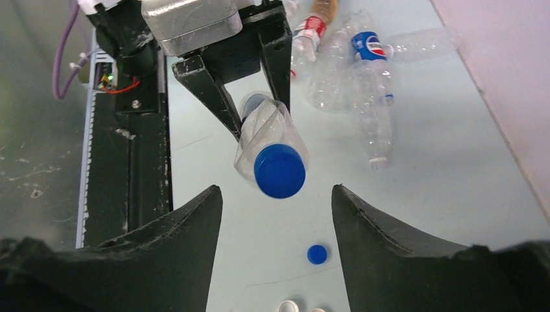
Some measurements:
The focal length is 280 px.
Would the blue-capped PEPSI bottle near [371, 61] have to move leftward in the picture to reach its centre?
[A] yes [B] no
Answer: [A] yes
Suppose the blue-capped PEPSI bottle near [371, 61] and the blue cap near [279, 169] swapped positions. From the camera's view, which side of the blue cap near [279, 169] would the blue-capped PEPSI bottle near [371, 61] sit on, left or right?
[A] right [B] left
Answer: [B] left
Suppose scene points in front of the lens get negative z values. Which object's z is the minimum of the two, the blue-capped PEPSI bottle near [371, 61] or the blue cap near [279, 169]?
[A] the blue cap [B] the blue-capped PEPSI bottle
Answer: [B] the blue-capped PEPSI bottle
